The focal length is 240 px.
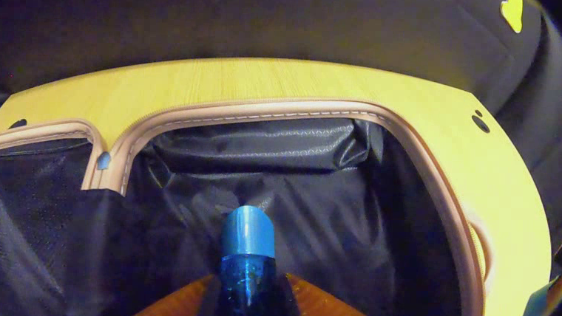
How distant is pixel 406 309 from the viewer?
0.141 m

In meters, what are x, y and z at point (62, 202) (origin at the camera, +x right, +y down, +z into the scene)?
(-0.153, 0.033, 0.113)

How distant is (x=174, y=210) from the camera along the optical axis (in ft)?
0.531

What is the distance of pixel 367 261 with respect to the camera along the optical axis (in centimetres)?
17.3

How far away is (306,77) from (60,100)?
15.69 inches

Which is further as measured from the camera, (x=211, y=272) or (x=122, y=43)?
(x=122, y=43)

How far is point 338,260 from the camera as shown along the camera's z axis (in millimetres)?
171

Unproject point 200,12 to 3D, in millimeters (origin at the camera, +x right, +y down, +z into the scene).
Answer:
(-92, -211, 234)

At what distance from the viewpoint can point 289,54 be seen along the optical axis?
13.69 inches

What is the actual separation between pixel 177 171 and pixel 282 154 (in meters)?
0.084

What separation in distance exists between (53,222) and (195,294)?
4.67 inches

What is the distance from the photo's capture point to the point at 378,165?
20.5cm

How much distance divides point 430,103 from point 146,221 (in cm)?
46.9

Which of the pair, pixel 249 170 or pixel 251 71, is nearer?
pixel 249 170

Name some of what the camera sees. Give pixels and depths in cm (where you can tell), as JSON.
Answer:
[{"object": "suitcase", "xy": [447, 196], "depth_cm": 14.1}, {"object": "black mesh pocket", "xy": [29, 226]}, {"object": "blue cap", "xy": [250, 232], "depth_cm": 14.7}]

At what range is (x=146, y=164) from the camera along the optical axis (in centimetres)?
15.5

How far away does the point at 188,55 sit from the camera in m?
0.314

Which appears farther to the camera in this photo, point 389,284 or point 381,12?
point 381,12
